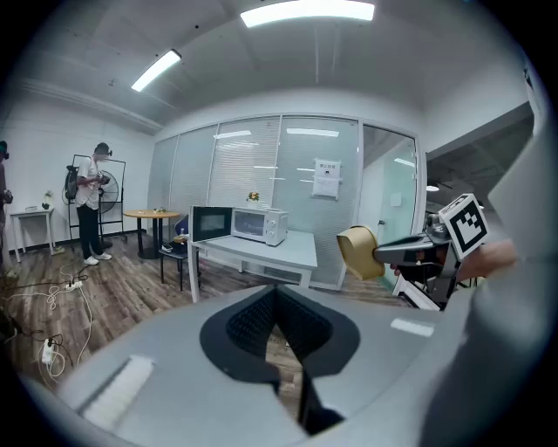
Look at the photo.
| point (344, 220) depth estimate | 1.60 m |
| the grey table located at (287, 255) range from camera | 0.82 m |
| the white microwave located at (257, 225) depth | 1.05 m |
| nearer of the tan food container located at (358, 251) and point (247, 145) | the tan food container located at (358, 251) |
| estimated depth of point (310, 182) | 1.65 m |
| farthest of point (303, 149) and point (227, 268) | point (227, 268) |
| farther one between point (280, 235) and point (185, 212) | point (185, 212) |
| distance between point (344, 220) and the white microwave located at (257, 225) | 1.17 m |
